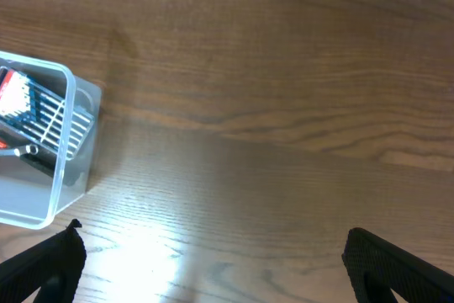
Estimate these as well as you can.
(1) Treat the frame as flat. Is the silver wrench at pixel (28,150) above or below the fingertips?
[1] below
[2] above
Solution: 2
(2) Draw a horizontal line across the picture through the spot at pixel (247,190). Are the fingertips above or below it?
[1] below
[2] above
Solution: 1
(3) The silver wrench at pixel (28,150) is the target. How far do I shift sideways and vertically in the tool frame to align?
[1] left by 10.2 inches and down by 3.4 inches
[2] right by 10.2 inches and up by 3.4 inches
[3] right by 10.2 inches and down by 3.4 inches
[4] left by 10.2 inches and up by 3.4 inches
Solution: 1
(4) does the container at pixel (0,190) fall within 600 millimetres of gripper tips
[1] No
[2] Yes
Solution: 2
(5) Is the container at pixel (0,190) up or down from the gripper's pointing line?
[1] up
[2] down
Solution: 2
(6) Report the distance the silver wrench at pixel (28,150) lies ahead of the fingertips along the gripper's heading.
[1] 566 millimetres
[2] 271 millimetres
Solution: 2
